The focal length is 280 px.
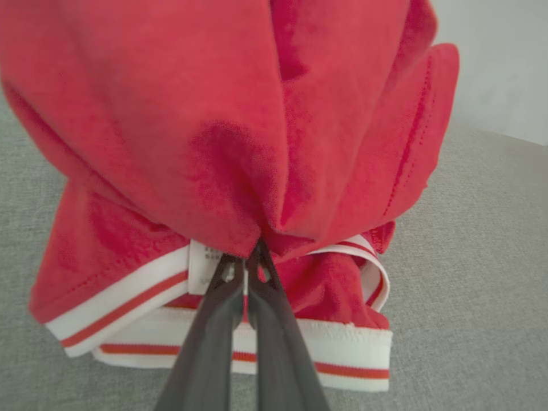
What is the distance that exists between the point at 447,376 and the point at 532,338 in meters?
0.07

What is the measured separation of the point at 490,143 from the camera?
27.3 centimetres

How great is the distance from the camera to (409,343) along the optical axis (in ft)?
0.43

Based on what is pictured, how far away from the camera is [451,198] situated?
20.2 cm

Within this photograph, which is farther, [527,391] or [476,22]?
[476,22]

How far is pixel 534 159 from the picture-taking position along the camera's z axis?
0.931 ft

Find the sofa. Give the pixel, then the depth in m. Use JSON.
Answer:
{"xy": [512, 257], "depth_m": 0.187}

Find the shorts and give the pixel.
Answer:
(227, 143)

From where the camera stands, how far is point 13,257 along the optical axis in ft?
0.38

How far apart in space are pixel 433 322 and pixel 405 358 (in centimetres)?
2.6

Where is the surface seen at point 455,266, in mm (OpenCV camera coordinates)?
(103, 35, 166)

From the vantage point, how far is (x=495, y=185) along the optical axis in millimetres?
231

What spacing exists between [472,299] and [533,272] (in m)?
0.07

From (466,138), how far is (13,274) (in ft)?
1.10

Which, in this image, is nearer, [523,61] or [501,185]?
[501,185]

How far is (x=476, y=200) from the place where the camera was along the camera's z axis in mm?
210

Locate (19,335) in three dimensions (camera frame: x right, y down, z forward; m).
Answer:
(-0.103, 0.053, 0.098)

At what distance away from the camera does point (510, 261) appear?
18.4cm
